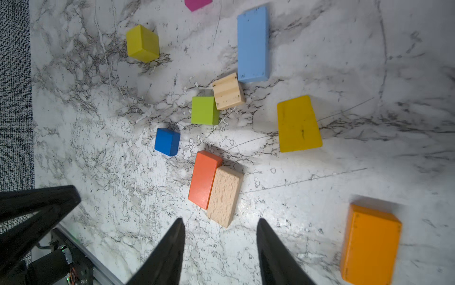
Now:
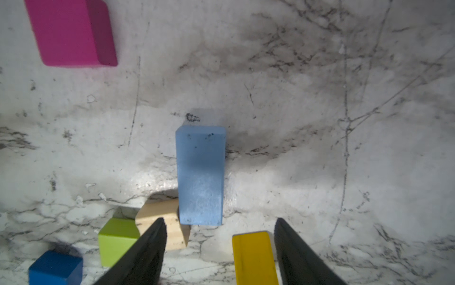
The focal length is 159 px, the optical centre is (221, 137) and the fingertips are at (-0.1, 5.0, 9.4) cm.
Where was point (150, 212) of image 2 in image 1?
[220, 79]
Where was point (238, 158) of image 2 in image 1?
[278, 35]
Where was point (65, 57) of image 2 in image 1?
out of view
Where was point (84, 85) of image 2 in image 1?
[197, 18]
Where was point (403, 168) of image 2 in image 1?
out of view
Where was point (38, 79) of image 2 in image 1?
[179, 23]
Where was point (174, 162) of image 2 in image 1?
[236, 50]
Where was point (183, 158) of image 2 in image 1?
[241, 31]
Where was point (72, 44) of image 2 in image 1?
out of view
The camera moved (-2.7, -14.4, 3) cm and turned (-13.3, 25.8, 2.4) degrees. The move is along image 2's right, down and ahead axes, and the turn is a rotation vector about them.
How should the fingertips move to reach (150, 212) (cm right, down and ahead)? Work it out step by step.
Match in image 1: (220, 79)
Lens distortion: small
Corrected for the turn = (220, 79) rotated by (13.3, -25.8, -2.4) degrees = (133, 22)
Shift in y = 22 - 212 = -190 px
Pixels from centre = 22 - 137 = -115 px
Depth = (focal length · move down - pixels from centre · move ahead) / shift = (159 · (-14.4) - (-115) · 3) / (-190) = (-2289.6 - (-345)) / (-190) = -1944.6 / (-190) = 10.2 cm
Right of the camera ≈ -4.5 cm
Down from the camera ≈ 4.5 cm
Offset = (right, down, depth) - fingertips = (-4.5, 4.5, 10.2) - (-0.1, 5.0, 9.4) = (-4.4, -0.5, 0.8) cm
Between the fingers? maybe
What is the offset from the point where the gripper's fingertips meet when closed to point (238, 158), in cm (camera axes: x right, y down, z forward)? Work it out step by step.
Match in image 1: (278, 35)
Lens distortion: small
Corrected for the turn = (278, 35) rotated by (13.3, -25.8, -2.4) degrees = (202, -20)
Shift in y = -20 - 158 = -178 px
Pixels from centre = -20 - 137 = -157 px
Depth = (focal length · move down - pixels from centre · move ahead) / shift = (159 · (-14.4) - (-157) · 3) / (-178) = (-2289.6 - (-471)) / (-178) = -1818.6 / (-178) = 10.2 cm
Right of the camera = (x - centre x) · depth / focal length = (238 - 221) · 10.2 / 159 = 1.1 cm
Down from the camera = (y - centre y) · depth / focal length = (158 - 137) · 10.2 / 159 = 1.3 cm
Offset = (right, down, depth) - fingertips = (1.1, 1.3, 10.2) - (-0.1, 5.0, 9.4) = (1.2, -3.7, 0.8) cm
Between the fingers? no
